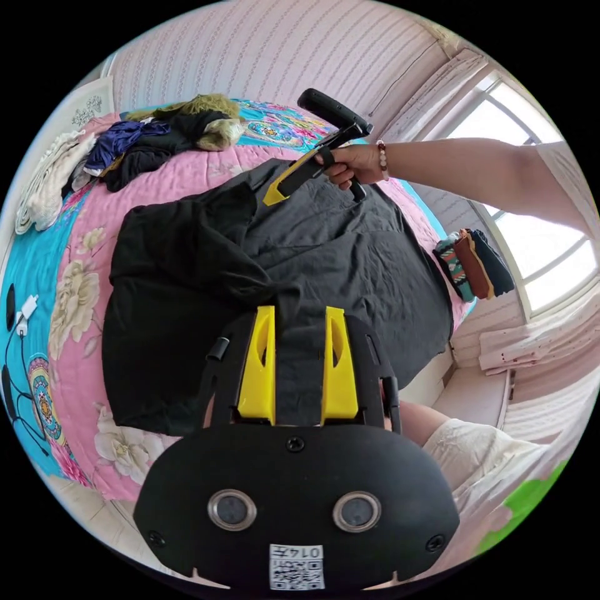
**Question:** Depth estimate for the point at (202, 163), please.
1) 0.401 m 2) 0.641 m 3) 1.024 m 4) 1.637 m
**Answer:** 1

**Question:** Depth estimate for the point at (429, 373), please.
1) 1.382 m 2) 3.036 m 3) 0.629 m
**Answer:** 1

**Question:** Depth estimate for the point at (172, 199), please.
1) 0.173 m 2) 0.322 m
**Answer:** 2

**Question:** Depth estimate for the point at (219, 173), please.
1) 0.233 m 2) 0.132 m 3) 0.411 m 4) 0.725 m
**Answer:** 3

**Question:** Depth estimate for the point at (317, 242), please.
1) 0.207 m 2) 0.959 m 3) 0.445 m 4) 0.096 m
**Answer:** 3

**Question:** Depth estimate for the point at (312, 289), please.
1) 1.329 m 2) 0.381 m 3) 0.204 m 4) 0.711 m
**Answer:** 2

